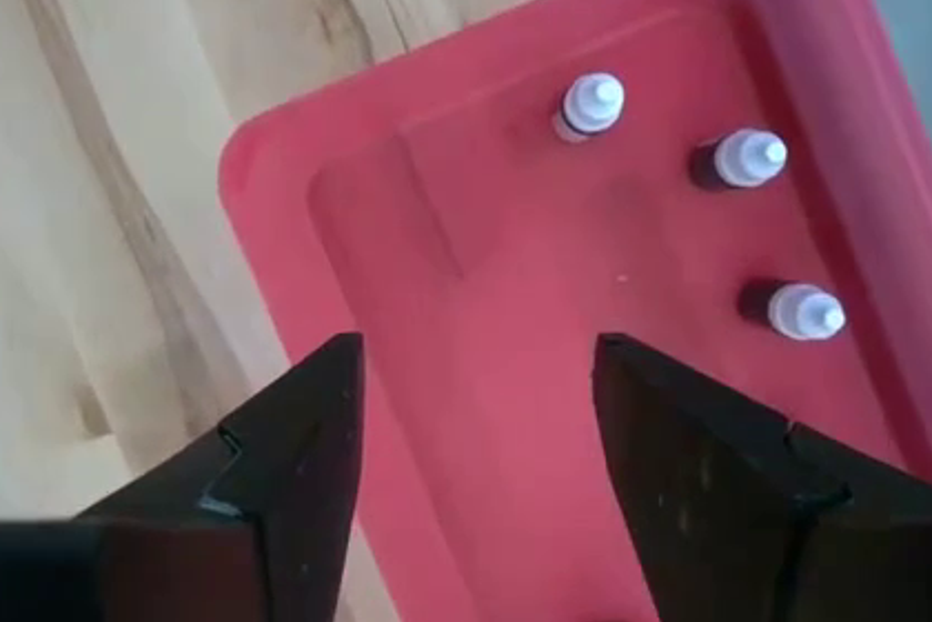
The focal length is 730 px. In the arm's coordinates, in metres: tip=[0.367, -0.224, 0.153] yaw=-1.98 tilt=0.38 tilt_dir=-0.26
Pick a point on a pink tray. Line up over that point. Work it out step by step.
Pink tray: pixel (451, 276)
Where the gripper would land: (478, 307)
Gap right in the picture ≈ -0.010 m
Gap up in the picture ≈ 0.012 m
Picture right, in the arm's axes = (cos(yaw), sin(yaw)) = (cos(-1.98), sin(-1.98)) = (-0.398, -0.917)
Picture up, in the arm's axes = (-sin(yaw), cos(yaw)) = (0.917, -0.398)
Move = gap right × picture right + gap up × picture up = -0.010 × (-0.398, -0.917) + 0.012 × (0.917, -0.398) = (0.015, 0.004) m
New position = tip + move = (0.367, -0.224) + (0.015, 0.004) = (0.382, -0.220) m
Distance to move = √(0.015² + 0.004²) = 0.016 m
Lined up before the move (within 0.02 m)? 0.016 < 0.02, so yes
